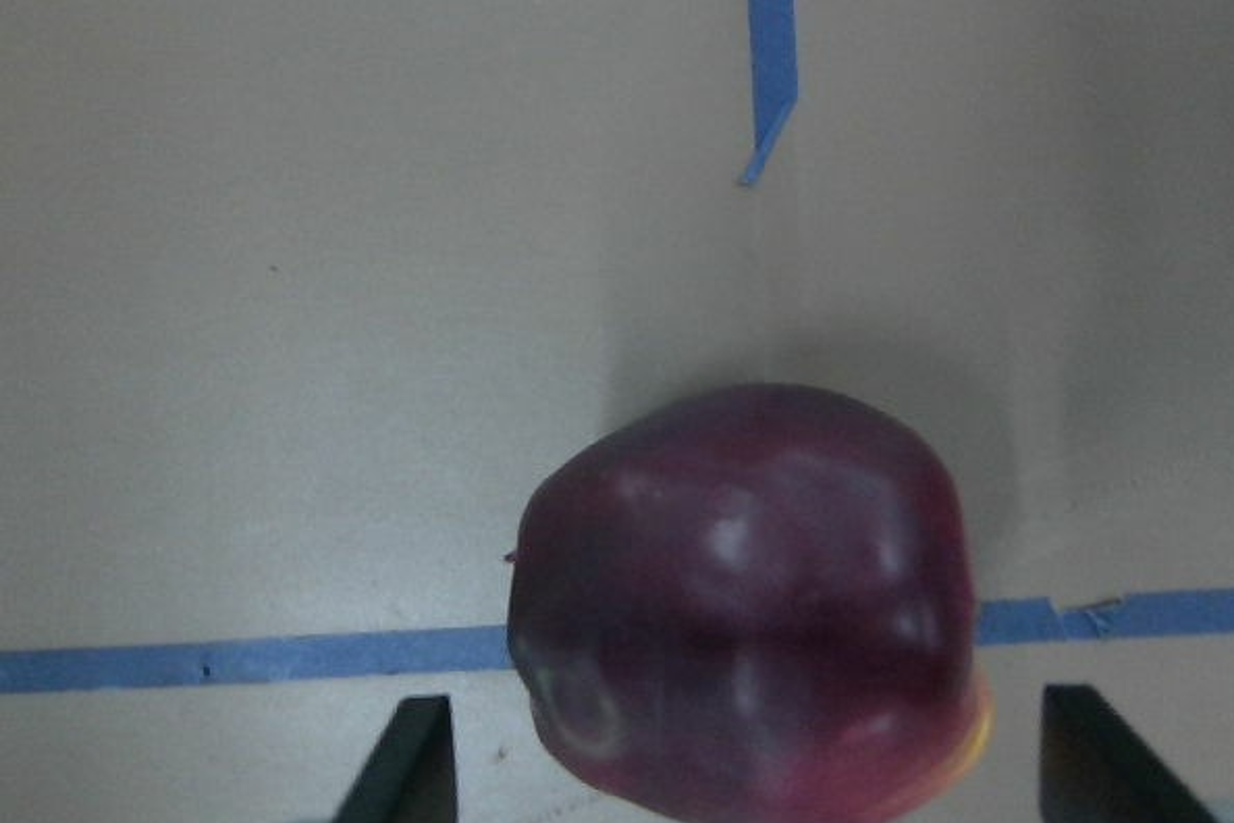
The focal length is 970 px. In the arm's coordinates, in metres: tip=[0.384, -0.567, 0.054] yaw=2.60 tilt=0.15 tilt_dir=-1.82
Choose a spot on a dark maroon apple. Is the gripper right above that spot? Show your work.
Dark maroon apple: at (740, 607)
Where the gripper would land: (740, 711)
Offset right in the picture ≈ 0.000 m
Offset up in the picture ≈ 0.020 m
Picture right, in the arm's axes = (cos(yaw), sin(yaw)) = (cos(2.60), sin(2.60)) = (-0.857, 0.516)
Picture up, in the arm's axes = (-sin(yaw), cos(yaw)) = (-0.516, -0.857)
Move = offset right · picture right + offset up · picture up = 0.000 · (-0.857, 0.516) + 0.020 · (-0.516, -0.857) = (-0.010, -0.017) m
Goal = tip + move = (0.384, -0.567) + (-0.010, -0.017) = (0.374, -0.584) m
Distance to move = √((-0.010)² + (-0.017)²) = 0.01972 m
Lined up (within 0.02 m)? 0.01972 < 0.02, so yes
